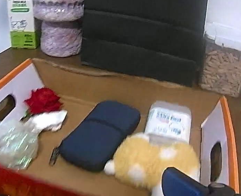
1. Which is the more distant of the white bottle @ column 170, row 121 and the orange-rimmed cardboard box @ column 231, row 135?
That would be the white bottle.
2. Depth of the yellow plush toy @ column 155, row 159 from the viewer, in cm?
Around 28.0 cm.
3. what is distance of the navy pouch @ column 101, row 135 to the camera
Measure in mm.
Maybe 340 mm.
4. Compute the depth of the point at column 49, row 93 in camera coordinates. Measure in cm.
Looks like 39.4 cm.
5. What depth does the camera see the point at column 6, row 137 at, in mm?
I'd estimate 287 mm.
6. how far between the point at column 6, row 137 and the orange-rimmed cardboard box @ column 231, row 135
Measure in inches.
It comes to 10.8 in.
